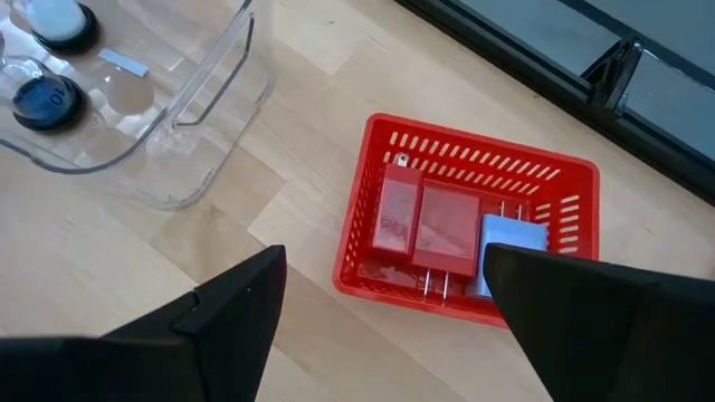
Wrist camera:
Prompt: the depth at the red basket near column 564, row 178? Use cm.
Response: 24.2 centimetres

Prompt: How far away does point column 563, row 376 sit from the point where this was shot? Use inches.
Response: 3.0 inches

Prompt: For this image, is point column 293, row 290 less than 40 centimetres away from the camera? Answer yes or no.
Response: Yes

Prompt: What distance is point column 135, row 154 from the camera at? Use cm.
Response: 26.9 centimetres

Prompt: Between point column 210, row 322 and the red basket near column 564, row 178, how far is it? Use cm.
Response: 24.6 centimetres

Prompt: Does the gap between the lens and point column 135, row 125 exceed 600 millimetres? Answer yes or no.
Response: No

